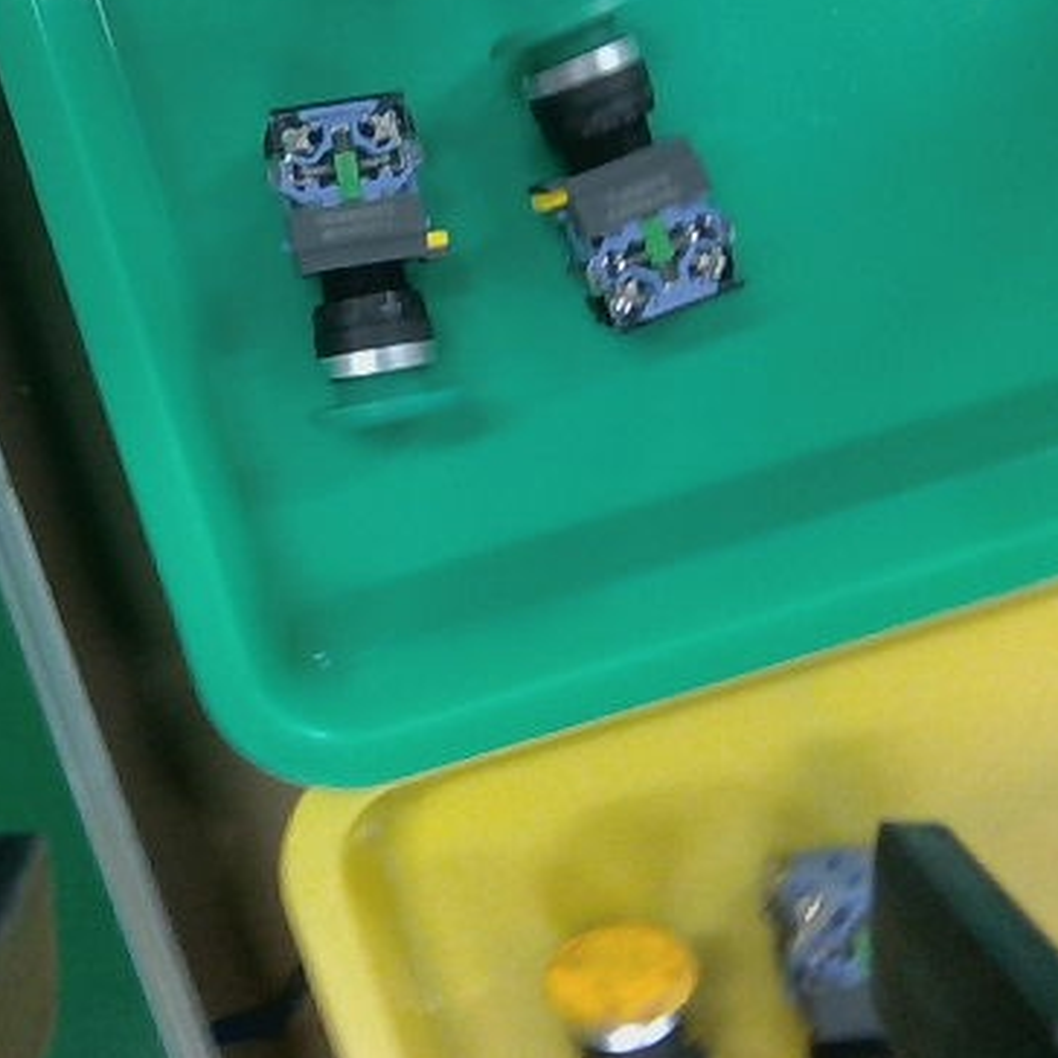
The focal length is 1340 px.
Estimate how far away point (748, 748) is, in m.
0.362
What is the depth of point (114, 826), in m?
0.289
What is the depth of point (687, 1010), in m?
0.368
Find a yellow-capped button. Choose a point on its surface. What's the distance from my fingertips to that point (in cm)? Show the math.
Where the fingertips would meet: at (457, 868), depth ≈ 16.0 cm
Yellow-capped button: at (617, 980), depth ≈ 34.0 cm
Forward = object depth - fingertip depth = 34.0 - 16.0 = 18.0 cm
Right of the fingertips ≈ 5.3 cm
Down from the fingertips ≈ 9.7 cm
Straight-line distance = sqrt(forward^2 + right^2 + down^2) = sqrt(18.0^2 + 5.3^2 + 9.7^2) = 21.1 cm
